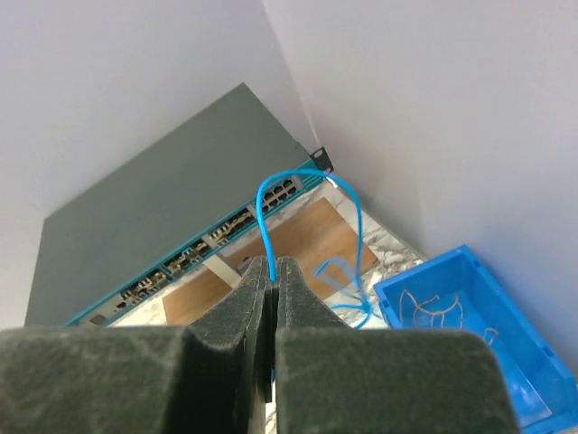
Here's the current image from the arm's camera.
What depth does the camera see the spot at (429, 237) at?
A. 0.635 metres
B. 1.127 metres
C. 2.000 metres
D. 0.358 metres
A
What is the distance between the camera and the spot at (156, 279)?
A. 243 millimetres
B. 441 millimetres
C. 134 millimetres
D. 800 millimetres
B
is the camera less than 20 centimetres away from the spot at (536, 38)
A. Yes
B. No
B
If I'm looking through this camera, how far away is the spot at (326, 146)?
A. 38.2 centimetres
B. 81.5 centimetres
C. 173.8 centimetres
B
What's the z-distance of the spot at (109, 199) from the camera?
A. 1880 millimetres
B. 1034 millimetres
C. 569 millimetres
C
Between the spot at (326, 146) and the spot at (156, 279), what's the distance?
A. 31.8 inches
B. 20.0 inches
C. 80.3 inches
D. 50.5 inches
B
